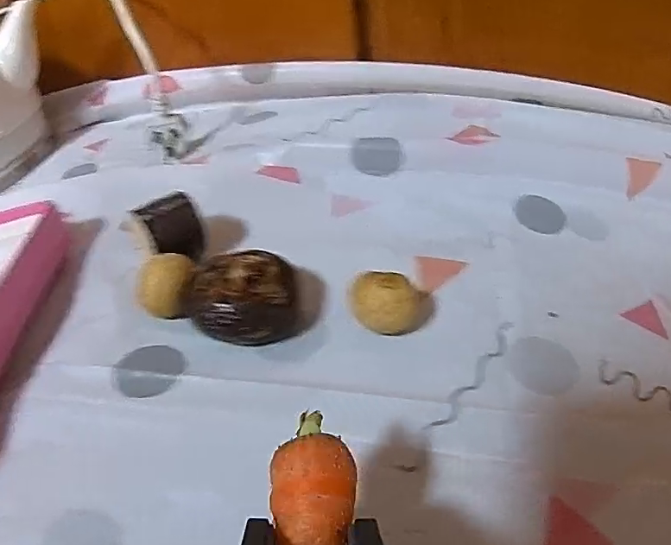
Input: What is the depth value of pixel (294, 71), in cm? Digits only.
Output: 42.0
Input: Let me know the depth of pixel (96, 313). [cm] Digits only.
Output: 23.3
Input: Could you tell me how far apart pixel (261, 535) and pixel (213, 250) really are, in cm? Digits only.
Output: 18.4
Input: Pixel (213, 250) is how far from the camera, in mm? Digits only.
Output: 267
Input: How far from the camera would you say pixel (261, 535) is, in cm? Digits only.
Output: 10.2
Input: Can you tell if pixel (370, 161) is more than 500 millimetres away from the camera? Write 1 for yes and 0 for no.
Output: 0
